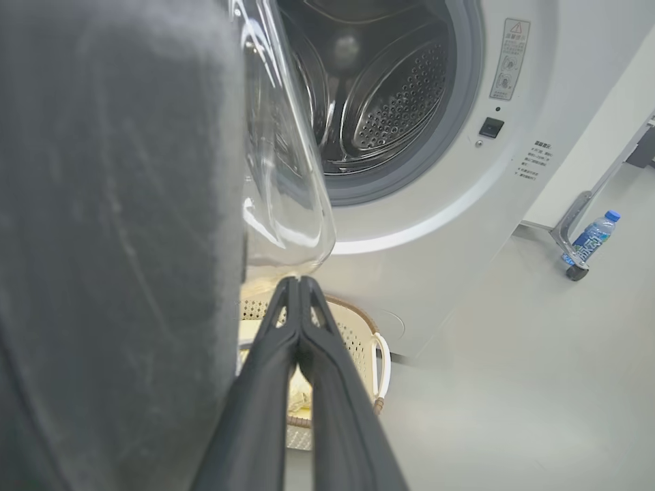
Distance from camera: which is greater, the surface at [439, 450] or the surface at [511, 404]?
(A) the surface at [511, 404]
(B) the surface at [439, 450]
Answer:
(A)
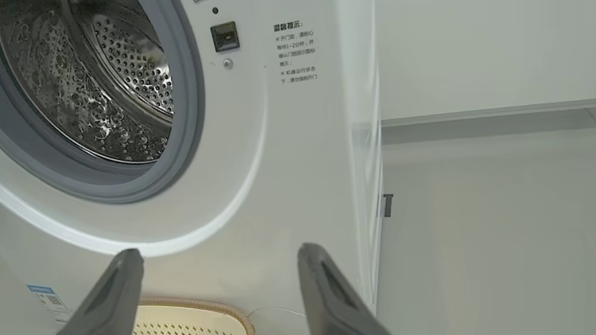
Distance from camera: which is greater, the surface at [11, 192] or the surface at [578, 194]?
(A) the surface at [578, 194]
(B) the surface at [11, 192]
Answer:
(A)
